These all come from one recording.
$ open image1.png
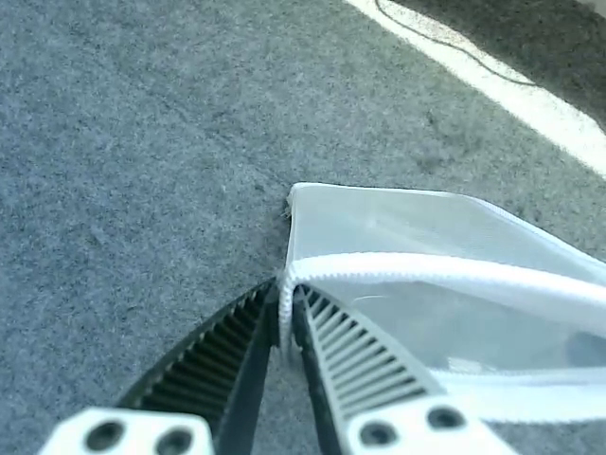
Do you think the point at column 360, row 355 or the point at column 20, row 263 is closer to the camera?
The point at column 360, row 355.
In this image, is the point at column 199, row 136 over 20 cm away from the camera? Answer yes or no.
Yes.
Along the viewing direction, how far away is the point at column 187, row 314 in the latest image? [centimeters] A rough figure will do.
Roughly 28 cm.
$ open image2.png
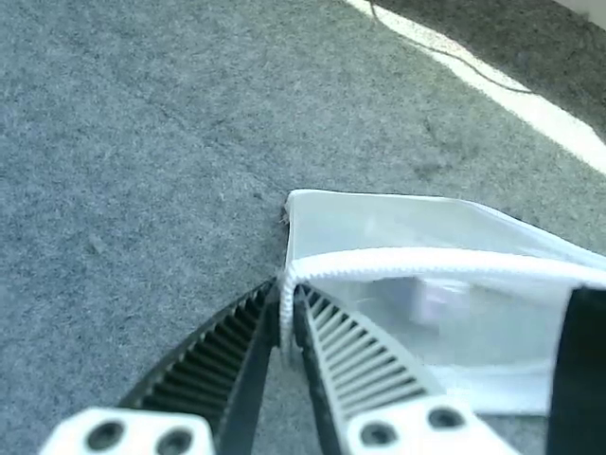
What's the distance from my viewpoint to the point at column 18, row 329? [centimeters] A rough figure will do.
Roughly 27 cm.
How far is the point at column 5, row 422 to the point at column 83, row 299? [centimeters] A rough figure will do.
Roughly 8 cm.
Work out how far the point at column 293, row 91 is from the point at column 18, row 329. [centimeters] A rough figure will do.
Roughly 25 cm.
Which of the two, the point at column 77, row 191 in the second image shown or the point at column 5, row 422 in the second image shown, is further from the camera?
The point at column 77, row 191 in the second image shown.
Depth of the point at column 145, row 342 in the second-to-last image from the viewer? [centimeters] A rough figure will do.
Roughly 27 cm.
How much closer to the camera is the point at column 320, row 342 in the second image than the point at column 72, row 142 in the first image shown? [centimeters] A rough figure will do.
20 cm.
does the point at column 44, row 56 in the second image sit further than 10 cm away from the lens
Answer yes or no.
Yes.
